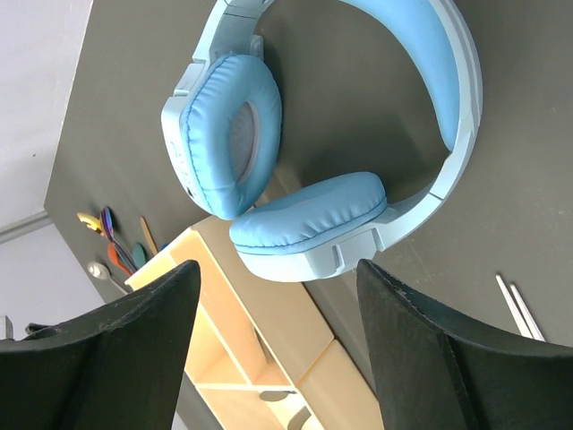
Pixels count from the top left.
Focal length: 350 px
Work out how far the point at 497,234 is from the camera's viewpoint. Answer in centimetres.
21.6 cm
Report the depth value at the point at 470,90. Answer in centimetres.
16.0 cm
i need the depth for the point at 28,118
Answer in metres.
0.498 m
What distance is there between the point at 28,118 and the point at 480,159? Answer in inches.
22.7 in
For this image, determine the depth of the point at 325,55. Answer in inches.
9.3 in
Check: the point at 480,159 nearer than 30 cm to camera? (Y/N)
Y
